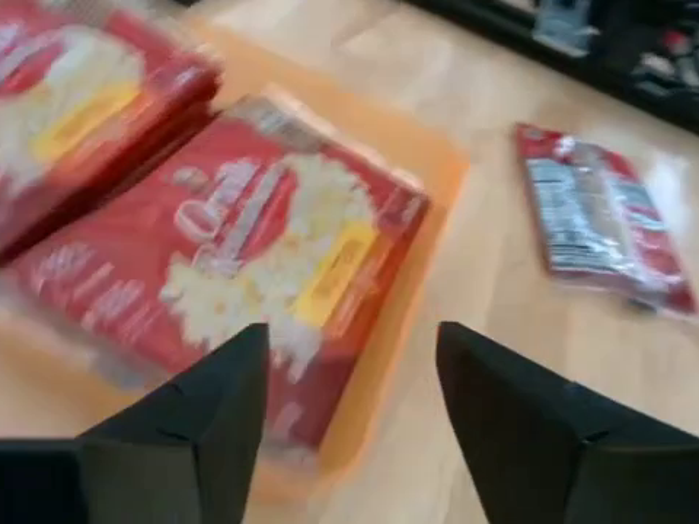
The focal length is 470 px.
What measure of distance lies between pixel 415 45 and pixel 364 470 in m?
0.393

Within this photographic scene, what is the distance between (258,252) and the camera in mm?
181

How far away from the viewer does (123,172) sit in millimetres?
199

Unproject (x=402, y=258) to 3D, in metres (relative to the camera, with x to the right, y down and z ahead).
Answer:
(0.022, -0.001, 0.199)

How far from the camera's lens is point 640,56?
0.492 m

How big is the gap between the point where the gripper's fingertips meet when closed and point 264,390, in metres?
0.024

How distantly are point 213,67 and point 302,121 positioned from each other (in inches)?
2.45

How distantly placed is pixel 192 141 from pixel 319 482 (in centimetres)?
15.5

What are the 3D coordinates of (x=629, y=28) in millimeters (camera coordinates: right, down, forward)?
(271, -227, 479)

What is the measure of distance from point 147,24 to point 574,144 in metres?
0.328

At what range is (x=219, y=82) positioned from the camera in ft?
0.827

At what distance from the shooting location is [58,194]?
173 millimetres

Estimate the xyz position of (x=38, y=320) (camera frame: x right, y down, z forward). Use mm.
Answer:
(-103, 20, 147)

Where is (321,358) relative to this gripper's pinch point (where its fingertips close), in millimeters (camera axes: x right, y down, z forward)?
(-11, 12, 48)

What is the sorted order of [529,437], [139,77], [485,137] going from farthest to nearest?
[485,137] > [139,77] > [529,437]

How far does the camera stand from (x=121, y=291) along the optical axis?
16.0cm

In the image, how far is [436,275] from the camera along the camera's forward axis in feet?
0.907

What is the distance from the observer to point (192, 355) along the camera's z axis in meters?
0.154

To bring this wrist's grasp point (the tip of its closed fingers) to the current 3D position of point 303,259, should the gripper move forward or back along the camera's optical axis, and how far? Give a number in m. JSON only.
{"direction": "forward", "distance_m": 0.073}

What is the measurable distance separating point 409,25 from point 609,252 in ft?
0.982

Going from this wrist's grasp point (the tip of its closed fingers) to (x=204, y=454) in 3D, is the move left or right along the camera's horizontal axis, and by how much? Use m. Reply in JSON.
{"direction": "left", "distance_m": 0.020}

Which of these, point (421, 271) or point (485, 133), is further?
point (485, 133)

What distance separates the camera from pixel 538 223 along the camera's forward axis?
0.335m

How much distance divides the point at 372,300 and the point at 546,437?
0.114 m

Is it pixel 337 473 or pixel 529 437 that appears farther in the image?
pixel 337 473

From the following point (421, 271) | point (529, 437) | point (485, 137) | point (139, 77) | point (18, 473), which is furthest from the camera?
point (485, 137)
